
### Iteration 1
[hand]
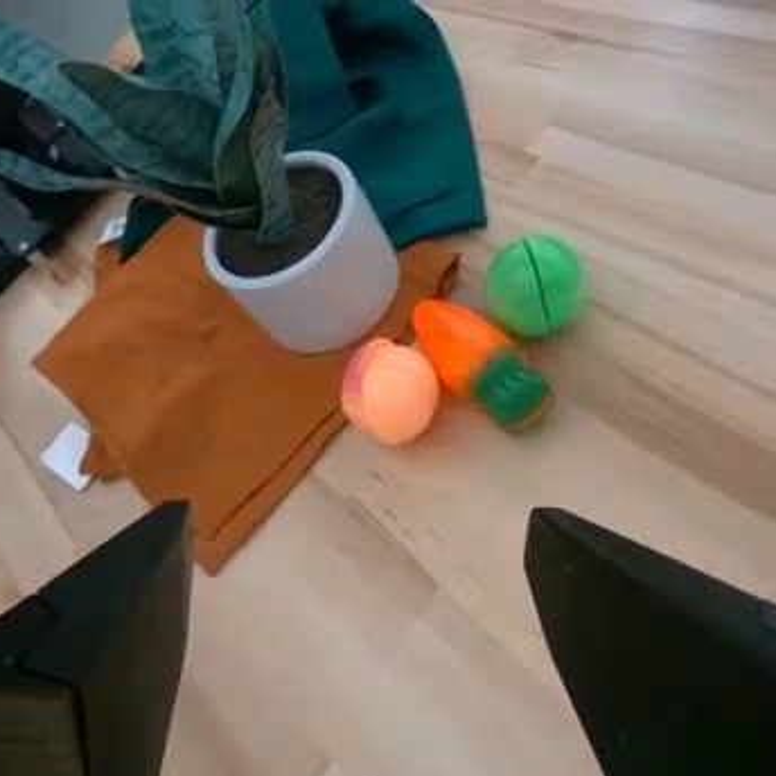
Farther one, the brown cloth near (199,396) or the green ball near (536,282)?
The brown cloth


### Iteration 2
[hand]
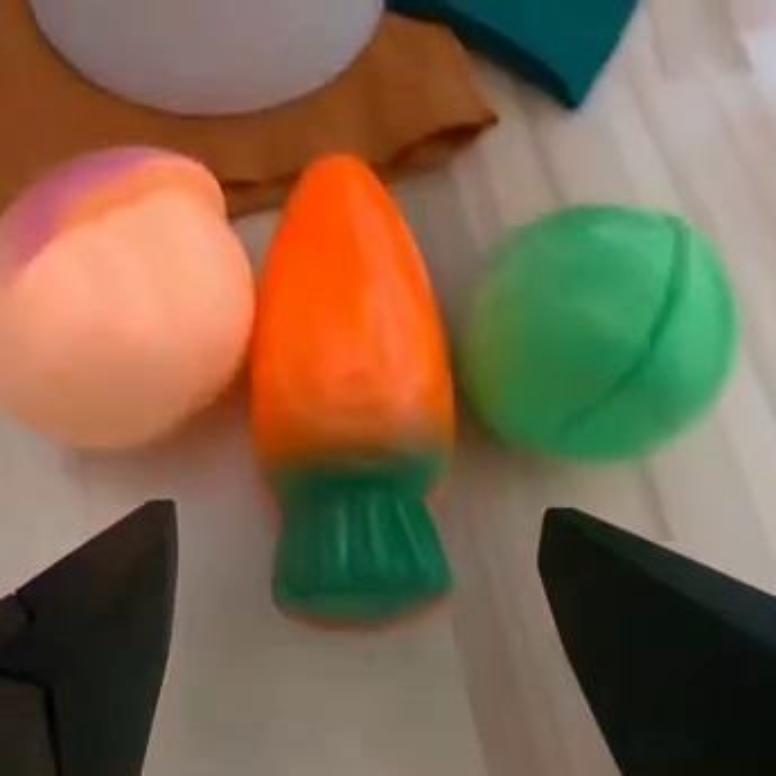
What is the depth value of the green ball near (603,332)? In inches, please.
About 4.8in

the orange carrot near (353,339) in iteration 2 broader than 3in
No

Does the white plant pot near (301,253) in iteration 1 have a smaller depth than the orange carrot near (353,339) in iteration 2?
No

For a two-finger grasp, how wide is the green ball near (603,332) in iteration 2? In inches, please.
About 1.8in

